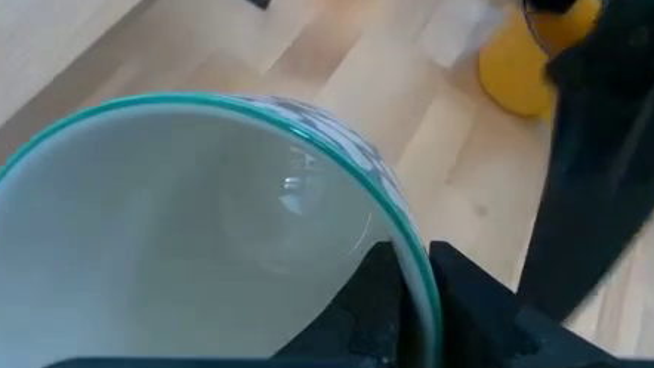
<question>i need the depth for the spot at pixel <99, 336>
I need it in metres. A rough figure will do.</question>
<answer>About 0.12 metres</answer>
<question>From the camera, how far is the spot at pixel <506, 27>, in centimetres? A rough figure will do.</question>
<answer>About 44 centimetres</answer>
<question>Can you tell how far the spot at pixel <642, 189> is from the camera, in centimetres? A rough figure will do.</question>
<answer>About 11 centimetres</answer>
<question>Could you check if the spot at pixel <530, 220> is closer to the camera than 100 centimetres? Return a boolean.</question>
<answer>True</answer>
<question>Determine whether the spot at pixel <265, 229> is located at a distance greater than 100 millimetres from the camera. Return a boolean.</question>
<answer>True</answer>
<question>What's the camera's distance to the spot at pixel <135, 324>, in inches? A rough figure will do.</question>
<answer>About 5 inches</answer>
